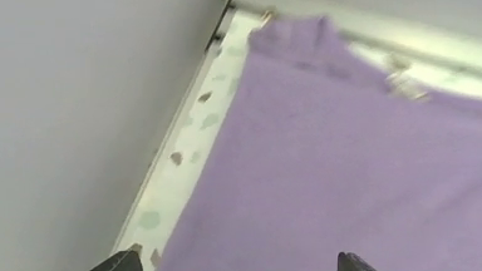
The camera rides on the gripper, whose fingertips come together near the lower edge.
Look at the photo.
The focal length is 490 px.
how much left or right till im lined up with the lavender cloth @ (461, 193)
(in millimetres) right by 141 millimetres
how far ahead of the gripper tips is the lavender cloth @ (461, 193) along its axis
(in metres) 0.131 metres
